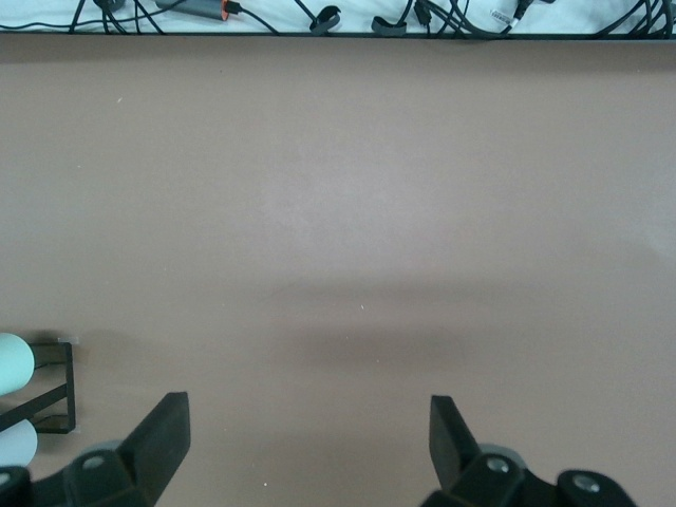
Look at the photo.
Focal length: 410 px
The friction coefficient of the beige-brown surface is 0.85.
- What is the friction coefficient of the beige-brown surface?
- 0.85
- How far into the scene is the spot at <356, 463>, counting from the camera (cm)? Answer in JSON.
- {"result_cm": 58.8}
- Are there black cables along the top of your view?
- yes
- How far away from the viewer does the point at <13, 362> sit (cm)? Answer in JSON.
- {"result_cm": 48.8}
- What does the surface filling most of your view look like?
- a plain, smooth beige-brown surface
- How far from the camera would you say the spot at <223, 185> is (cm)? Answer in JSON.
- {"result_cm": 57.3}
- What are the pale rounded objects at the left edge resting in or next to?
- a black frame
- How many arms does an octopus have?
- eight
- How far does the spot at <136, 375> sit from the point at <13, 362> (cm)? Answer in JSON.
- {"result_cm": 15.0}
